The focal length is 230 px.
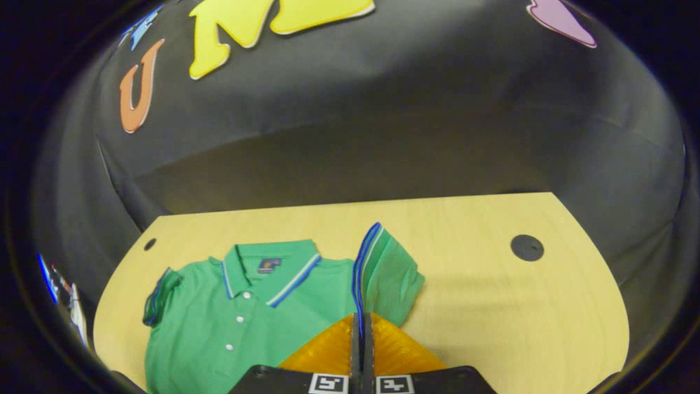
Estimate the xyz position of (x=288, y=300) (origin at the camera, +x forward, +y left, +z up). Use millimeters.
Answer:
(241, 79, -142)

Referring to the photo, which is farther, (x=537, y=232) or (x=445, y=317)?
(x=537, y=232)

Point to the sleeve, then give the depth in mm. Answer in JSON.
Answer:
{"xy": [381, 274], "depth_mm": 162}

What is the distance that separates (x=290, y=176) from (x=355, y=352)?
1.139ft

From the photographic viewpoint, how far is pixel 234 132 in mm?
329

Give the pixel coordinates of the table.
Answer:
(545, 309)

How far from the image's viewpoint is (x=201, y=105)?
0.309 meters

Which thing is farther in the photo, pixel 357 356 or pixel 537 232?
pixel 537 232

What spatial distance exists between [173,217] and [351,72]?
26.51 inches

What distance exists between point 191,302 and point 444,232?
419 millimetres

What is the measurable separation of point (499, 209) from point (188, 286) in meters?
0.562

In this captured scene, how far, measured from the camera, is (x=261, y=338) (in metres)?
0.193

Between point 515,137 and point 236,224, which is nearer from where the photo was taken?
point 515,137

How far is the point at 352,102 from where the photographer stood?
27.3 cm

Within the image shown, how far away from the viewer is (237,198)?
0.450 metres

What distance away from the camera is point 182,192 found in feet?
1.520

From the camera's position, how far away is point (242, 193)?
0.436m

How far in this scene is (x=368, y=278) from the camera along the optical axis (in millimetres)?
151

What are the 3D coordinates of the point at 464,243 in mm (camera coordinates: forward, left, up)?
(277, -161, -71)
